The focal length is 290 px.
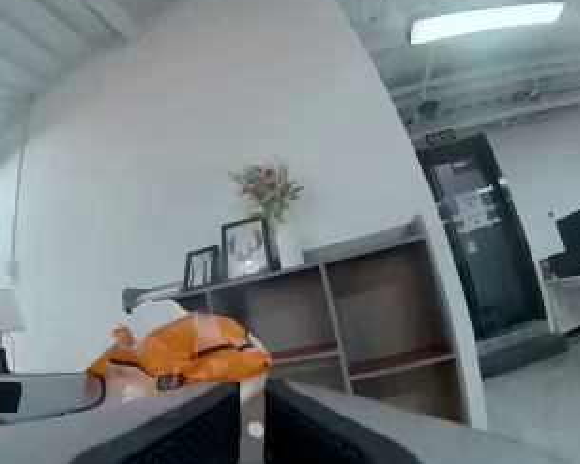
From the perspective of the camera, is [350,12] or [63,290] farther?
[350,12]

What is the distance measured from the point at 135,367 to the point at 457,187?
3.995 meters

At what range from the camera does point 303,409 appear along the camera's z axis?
0.082 meters

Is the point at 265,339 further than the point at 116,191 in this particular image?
No

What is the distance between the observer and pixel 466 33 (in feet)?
4.943

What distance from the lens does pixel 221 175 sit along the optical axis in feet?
3.251

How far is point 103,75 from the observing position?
134.8 cm

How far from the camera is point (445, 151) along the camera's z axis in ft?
11.560

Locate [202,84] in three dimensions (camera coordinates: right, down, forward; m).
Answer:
(-0.363, -0.636, 1.118)

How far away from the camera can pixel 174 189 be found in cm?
103.2

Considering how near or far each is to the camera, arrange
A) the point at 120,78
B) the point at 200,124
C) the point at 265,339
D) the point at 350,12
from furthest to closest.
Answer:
the point at 350,12, the point at 120,78, the point at 200,124, the point at 265,339

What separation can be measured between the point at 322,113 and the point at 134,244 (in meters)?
0.858

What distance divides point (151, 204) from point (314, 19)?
102.1 cm

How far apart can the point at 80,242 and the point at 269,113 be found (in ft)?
3.281

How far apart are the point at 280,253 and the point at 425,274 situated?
1.288 ft

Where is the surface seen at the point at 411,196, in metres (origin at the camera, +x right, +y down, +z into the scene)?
(0.360, -0.104, 0.824)

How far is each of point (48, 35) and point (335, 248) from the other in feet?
6.954

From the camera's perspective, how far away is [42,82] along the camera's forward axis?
1.507m

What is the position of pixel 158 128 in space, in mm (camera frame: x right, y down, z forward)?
(-559, -454, 1125)

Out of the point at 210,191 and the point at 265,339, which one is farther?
the point at 210,191

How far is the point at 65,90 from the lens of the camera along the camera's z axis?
56.73 inches

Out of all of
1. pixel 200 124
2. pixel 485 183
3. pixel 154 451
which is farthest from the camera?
pixel 485 183

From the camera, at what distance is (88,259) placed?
107.1 cm
